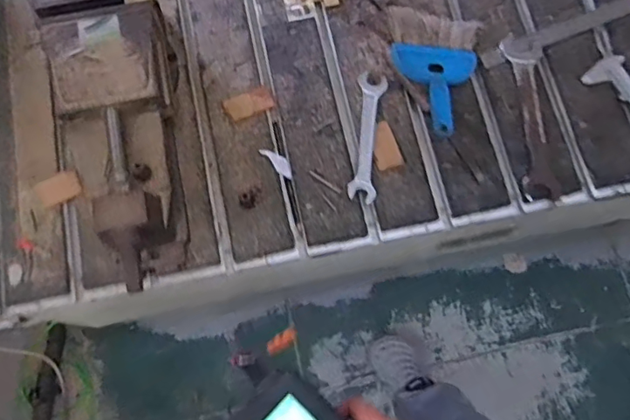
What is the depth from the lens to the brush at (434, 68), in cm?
74.1
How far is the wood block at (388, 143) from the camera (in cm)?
73.2
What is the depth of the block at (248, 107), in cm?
75.0
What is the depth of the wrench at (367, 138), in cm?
73.5
